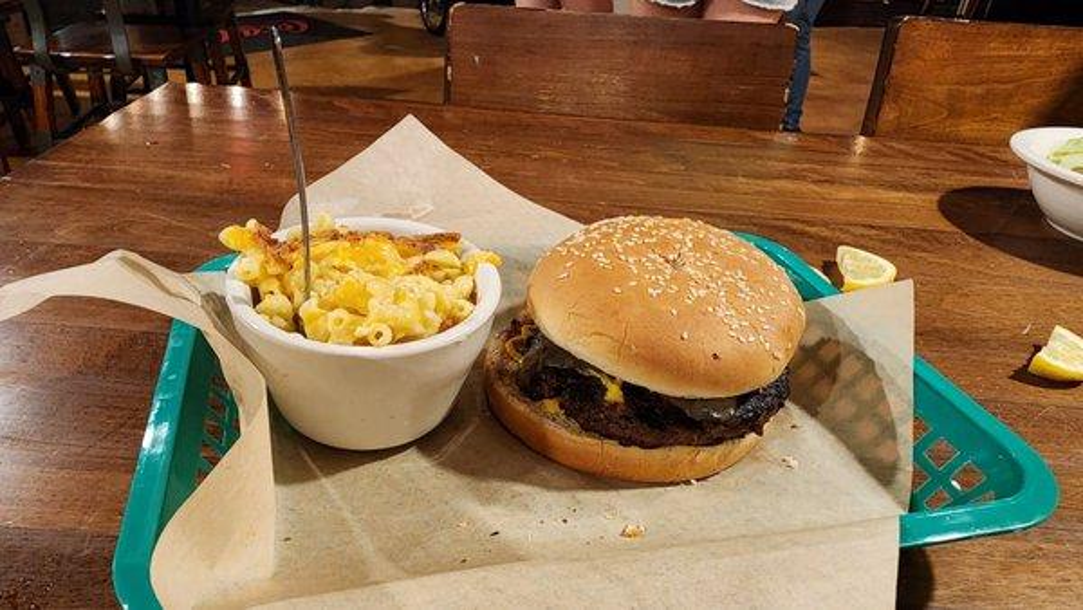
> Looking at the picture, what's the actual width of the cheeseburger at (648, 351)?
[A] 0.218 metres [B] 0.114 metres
[B] 0.114 metres
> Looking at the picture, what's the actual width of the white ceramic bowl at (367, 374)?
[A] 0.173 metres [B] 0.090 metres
[B] 0.090 metres
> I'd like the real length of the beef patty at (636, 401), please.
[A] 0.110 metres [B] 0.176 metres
[A] 0.110 metres
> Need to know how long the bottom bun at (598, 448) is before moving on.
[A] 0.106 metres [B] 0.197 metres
[A] 0.106 metres
